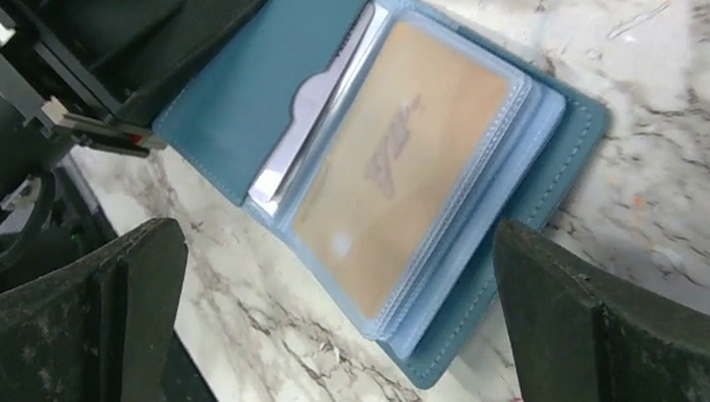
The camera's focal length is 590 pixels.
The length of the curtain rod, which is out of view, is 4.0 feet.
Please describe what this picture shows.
The picture shows an open blue card holder with a tan card in a clear sleeve, lying on a white marble-patterned surface with dark gripper parts at the edges of the view.
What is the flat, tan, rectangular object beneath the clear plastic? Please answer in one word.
Card
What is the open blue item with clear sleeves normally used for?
It is normally used for storing and carrying cards.
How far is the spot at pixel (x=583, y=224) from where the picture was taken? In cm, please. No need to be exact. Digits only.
17
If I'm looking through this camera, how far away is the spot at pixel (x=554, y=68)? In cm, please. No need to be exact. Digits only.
17
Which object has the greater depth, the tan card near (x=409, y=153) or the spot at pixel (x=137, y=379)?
tan card near (x=409, y=153)
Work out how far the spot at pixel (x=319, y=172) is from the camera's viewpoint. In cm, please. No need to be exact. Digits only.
21
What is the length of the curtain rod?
The length of the curtain rod is 4.0 feet.
